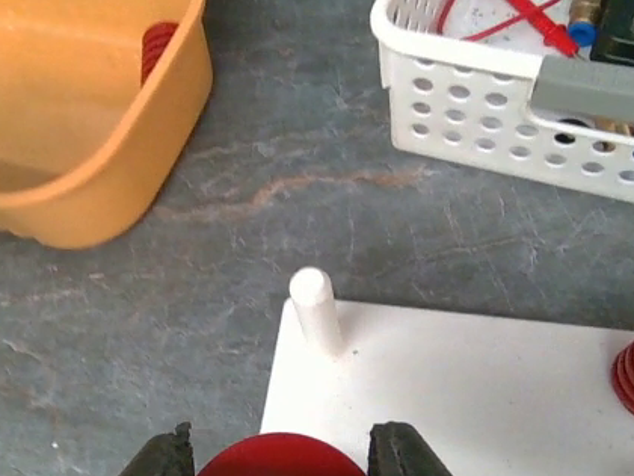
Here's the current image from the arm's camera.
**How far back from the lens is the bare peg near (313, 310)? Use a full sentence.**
In camera coordinates, the bare peg near (313, 310) has a depth of 7.5 inches.

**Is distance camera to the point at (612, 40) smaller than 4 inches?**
No

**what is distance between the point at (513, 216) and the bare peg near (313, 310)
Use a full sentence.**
From the point at (513, 216) to the bare peg near (313, 310) it is 4.9 inches.

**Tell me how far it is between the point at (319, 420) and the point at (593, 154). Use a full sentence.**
The real-world distance between the point at (319, 420) and the point at (593, 154) is approximately 6.0 inches.

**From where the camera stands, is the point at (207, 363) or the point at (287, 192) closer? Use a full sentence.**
Comparing the point at (207, 363) and the point at (287, 192), the smaller distance from the camera belongs to the point at (207, 363).

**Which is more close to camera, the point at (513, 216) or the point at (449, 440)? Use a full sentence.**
Looking at the point at (513, 216) and the point at (449, 440), the camera sits closer to the point at (449, 440).

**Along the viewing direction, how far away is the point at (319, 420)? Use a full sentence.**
Along the camera's viewing axis, the point at (319, 420) is 8.7 inches out.

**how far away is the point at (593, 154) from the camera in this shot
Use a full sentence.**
Along the camera's viewing axis, the point at (593, 154) is 9.7 inches out.

